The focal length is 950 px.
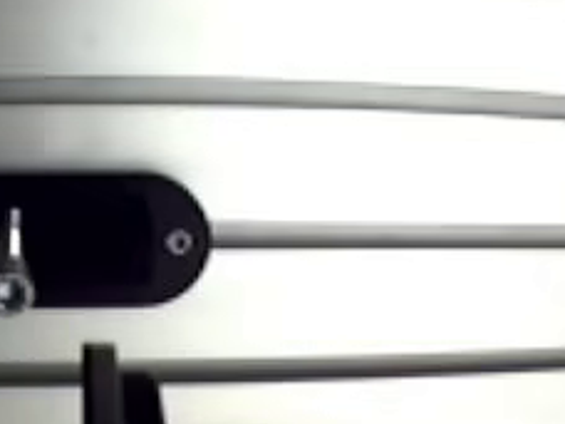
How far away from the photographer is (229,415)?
347mm

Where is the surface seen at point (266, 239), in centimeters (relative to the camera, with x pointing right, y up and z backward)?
(-0.6, -1.0, -34.4)

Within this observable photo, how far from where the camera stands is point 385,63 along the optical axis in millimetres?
337

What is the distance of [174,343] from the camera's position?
335 millimetres

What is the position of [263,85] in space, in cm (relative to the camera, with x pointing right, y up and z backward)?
(-0.6, 4.4, -33.4)

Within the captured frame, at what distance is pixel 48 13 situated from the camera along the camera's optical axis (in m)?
0.30

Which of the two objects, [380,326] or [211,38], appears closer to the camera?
[211,38]

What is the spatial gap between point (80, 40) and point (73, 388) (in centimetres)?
12.3

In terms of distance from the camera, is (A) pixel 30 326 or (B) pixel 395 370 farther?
(B) pixel 395 370

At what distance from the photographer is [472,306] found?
0.36 m

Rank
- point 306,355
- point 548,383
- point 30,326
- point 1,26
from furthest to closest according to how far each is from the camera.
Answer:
point 548,383 → point 306,355 → point 30,326 → point 1,26

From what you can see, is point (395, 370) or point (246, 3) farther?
point (395, 370)

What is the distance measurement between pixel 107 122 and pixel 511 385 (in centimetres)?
19.1

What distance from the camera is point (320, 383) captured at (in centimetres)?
35.4

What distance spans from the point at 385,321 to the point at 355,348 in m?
0.01

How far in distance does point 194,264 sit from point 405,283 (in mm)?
83

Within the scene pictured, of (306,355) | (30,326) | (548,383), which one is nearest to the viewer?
(30,326)

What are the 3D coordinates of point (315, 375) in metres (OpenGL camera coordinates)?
(0.013, -0.061, -0.356)

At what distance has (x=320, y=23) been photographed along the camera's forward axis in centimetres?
32.9

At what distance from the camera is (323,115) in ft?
1.10

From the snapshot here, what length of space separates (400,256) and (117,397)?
0.710 feet

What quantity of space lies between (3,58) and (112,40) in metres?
0.04

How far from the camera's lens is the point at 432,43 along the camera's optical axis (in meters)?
0.34
